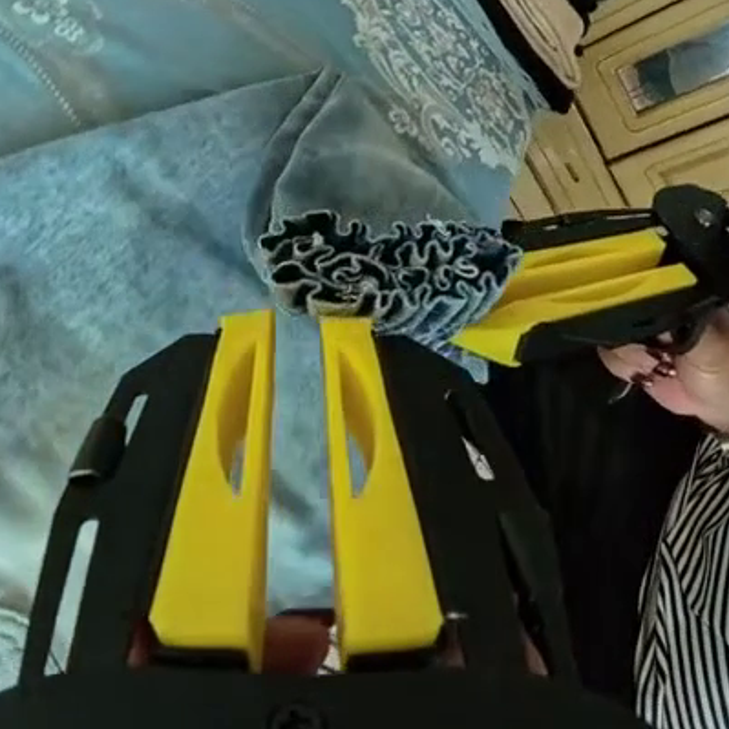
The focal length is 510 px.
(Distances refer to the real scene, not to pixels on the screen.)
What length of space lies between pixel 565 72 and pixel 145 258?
826mm

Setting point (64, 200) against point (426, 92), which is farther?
point (426, 92)

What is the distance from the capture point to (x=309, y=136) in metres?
0.394

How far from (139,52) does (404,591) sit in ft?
1.386

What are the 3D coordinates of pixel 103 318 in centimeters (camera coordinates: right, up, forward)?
(-15.4, 2.6, 27.8)

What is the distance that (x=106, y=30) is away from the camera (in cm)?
31.4

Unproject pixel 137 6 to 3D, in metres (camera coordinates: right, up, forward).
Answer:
(-0.181, 0.298, 0.336)

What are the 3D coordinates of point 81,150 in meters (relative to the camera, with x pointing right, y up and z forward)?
(-0.168, 0.129, 0.262)

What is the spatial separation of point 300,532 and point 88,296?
0.209 metres

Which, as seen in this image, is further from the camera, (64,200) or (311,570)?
(311,570)

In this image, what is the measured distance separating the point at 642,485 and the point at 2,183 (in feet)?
2.184

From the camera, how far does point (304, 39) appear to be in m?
0.466

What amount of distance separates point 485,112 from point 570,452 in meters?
0.495

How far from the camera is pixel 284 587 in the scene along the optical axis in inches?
12.96

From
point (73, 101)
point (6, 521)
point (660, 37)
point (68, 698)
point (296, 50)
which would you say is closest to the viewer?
point (68, 698)

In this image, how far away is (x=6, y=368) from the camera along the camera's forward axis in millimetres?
229

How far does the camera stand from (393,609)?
6.8 cm

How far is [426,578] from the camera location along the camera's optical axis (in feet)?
0.236

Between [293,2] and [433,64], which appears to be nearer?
[293,2]

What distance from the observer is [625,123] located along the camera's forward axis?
1695 millimetres

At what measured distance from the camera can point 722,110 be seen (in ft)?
4.808

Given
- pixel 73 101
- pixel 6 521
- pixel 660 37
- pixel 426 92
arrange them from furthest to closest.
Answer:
pixel 660 37 > pixel 426 92 > pixel 73 101 > pixel 6 521

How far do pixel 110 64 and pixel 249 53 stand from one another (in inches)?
5.64
